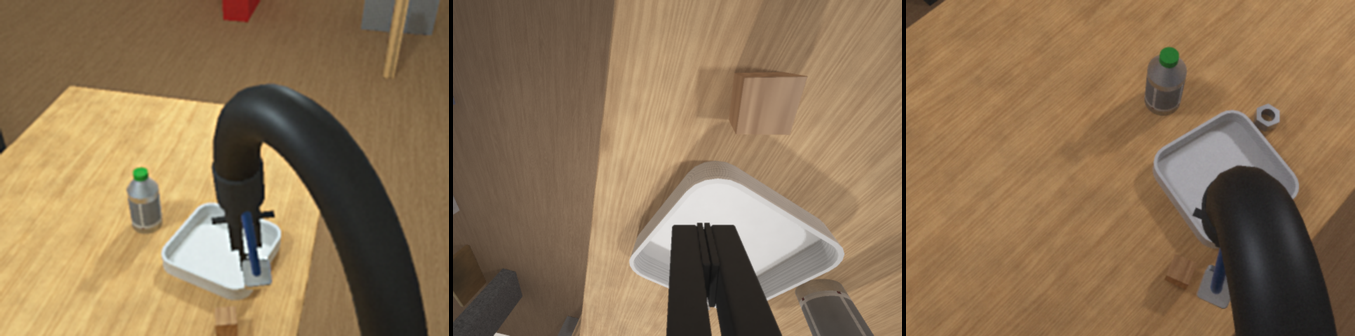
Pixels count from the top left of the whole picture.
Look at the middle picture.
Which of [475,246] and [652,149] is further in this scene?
[475,246]

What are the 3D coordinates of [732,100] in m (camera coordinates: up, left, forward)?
(0.053, -0.042, 0.143)

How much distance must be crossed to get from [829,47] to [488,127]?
1.539 metres

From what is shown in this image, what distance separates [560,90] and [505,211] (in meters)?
1.176

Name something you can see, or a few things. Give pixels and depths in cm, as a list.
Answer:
- tray [756,224]: 21.3 cm
- block [765,102]: 11.5 cm

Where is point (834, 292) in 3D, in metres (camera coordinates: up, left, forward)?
(-0.163, -0.205, 0.242)

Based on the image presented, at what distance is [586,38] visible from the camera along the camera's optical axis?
0.804 meters

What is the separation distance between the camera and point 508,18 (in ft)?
2.605

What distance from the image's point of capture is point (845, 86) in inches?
5.41

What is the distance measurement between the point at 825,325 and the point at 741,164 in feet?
0.752

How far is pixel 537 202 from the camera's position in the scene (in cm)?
136.5

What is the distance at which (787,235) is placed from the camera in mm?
216

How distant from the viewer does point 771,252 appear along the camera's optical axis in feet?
0.773

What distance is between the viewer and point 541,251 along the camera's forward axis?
5.538ft

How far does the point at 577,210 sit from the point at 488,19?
43.79 inches

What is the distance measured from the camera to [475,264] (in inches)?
74.42

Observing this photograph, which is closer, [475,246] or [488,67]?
[488,67]

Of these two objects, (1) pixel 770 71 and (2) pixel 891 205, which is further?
(2) pixel 891 205
